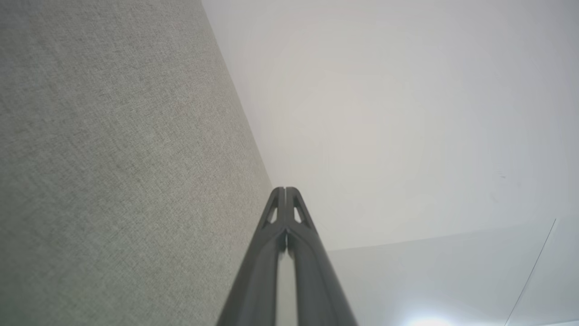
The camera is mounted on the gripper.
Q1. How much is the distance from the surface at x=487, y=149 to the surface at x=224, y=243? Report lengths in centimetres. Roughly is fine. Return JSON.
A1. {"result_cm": 60}

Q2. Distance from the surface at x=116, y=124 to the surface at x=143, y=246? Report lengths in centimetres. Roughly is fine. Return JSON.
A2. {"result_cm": 9}

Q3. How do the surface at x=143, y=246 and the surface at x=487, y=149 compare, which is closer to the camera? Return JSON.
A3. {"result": "surface at x=143, y=246"}

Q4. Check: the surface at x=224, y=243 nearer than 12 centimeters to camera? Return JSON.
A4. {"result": false}

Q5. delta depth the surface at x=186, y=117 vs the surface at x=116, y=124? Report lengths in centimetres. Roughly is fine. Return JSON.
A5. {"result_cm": 7}

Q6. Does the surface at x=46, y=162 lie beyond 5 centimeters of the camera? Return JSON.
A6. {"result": true}

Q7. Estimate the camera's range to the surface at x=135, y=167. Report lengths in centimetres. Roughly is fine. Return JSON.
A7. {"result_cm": 16}

